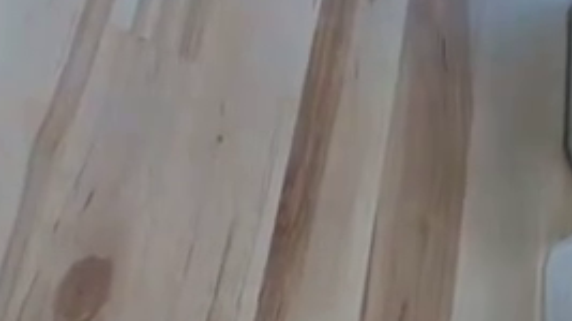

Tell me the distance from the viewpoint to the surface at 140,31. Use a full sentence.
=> In camera coordinates, the surface at 140,31 has a depth of 284mm.
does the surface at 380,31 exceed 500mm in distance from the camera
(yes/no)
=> No
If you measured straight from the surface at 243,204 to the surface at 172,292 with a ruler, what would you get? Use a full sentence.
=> The real-world distance between the surface at 243,204 and the surface at 172,292 is approximately 48mm.
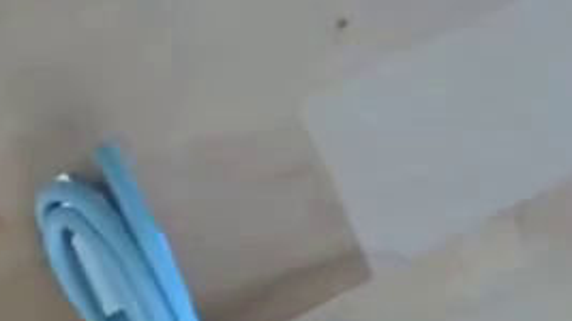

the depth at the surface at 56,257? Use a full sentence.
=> The depth at the surface at 56,257 is 133mm.
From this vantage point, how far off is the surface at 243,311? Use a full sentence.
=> The range from the camera to the surface at 243,311 is 150mm.
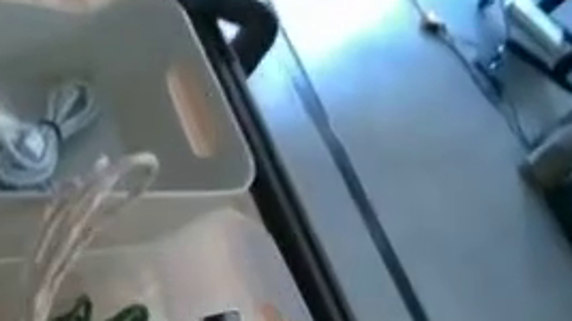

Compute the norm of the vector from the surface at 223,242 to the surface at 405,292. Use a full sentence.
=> The straight-line distance between the surface at 223,242 and the surface at 405,292 is 1651mm.
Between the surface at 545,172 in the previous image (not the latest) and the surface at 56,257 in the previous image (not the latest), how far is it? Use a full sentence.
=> The surface at 545,172 in the previous image (not the latest) lies at a distance from the surface at 56,257 in the previous image (not the latest) of about 117mm.
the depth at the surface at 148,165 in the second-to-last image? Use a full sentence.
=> The camera is separated from the surface at 148,165 in the second-to-last image by 148mm.
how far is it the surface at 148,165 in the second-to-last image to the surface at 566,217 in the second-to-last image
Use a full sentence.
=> The surface at 566,217 in the second-to-last image lies at a distance from the surface at 148,165 in the second-to-last image of about 102mm.
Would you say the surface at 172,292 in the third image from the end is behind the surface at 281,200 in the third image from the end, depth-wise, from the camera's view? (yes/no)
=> No
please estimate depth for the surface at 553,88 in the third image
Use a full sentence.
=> The camera is separated from the surface at 553,88 in the third image by 3215mm.
